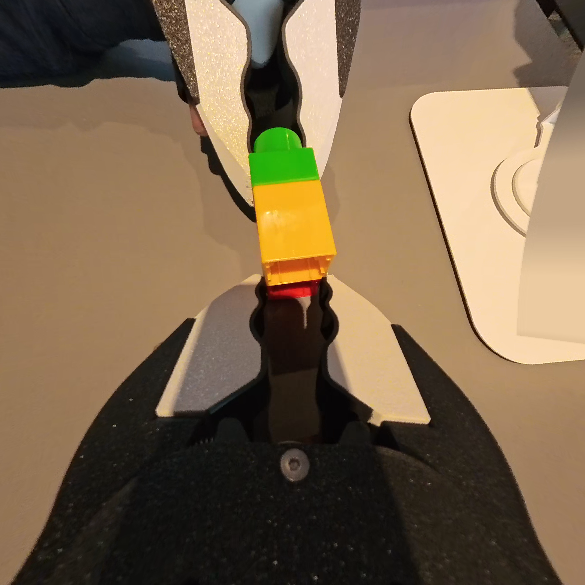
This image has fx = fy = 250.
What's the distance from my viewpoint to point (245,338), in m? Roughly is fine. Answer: 0.09 m
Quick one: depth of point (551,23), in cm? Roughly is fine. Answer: 26 cm
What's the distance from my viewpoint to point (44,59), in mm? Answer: 194 mm
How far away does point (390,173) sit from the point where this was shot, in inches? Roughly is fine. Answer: 8 in
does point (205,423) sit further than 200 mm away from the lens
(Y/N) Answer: N
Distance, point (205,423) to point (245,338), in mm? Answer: 30 mm
